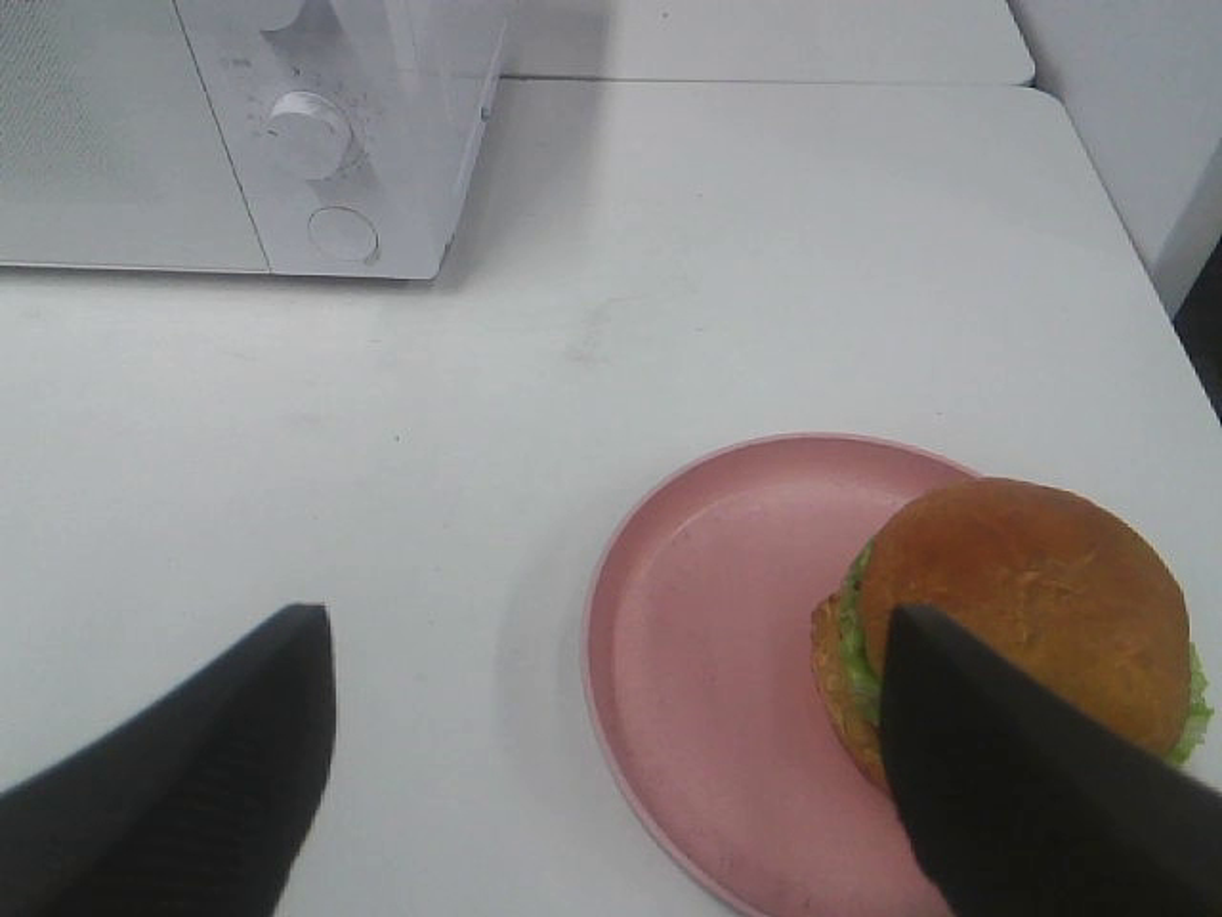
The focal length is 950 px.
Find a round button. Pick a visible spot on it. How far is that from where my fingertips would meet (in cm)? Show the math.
Where the fingertips would meet: at (613, 670), depth ~ 12.0 cm
Round button: at (340, 234), depth ~ 50.4 cm
Ahead = object depth - fingertip depth = 50.4 - 12.0 = 38.4 cm
Right of the fingertips ~ -14.3 cm
Down from the fingertips ~ -13.0 cm
Distance = sqrt(ahead**2 + right**2 + down**2) = sqrt(38.4**2 + (-14.3)**2 + (-13.0)**2) = 43.0 cm
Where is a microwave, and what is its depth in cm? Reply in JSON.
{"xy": [184, 134], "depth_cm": 46.6}
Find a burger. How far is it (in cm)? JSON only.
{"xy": [1054, 583], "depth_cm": 27.6}
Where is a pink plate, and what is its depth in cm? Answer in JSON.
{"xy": [732, 765], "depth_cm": 35.0}
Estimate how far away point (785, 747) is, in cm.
35.5
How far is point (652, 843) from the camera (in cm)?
33.7
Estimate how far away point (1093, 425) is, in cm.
46.7
